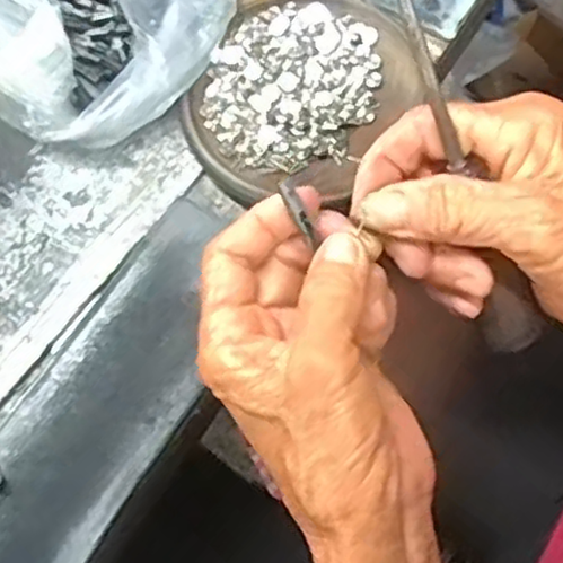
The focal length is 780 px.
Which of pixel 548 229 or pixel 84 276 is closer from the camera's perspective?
pixel 548 229

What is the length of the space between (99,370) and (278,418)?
94mm

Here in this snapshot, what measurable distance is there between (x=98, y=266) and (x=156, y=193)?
0.142 ft

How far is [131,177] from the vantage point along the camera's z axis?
0.36 m

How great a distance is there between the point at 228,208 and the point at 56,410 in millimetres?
116

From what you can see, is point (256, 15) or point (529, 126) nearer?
point (529, 126)

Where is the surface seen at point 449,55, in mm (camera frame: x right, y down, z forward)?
(82, -110, 382)

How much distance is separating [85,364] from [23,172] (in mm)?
103

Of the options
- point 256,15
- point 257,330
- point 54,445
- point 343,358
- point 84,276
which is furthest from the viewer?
point 256,15

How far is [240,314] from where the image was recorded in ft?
0.89

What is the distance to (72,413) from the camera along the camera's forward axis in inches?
12.08

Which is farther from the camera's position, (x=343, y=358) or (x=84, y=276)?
(x=84, y=276)

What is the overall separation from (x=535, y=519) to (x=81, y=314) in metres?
0.25

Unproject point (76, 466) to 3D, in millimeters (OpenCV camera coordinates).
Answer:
(-78, 70, 299)

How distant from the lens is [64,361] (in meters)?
0.31

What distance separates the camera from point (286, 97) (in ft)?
1.16

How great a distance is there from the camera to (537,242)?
253 mm

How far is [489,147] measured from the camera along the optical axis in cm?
27.0

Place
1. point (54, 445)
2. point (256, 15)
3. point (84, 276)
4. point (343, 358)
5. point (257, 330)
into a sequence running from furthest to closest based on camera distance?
1. point (256, 15)
2. point (84, 276)
3. point (54, 445)
4. point (257, 330)
5. point (343, 358)

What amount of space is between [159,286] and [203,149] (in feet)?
0.22

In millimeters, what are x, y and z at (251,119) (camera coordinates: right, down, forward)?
(-14, -73, 350)

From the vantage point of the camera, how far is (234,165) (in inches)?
13.57

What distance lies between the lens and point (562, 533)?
1.215ft
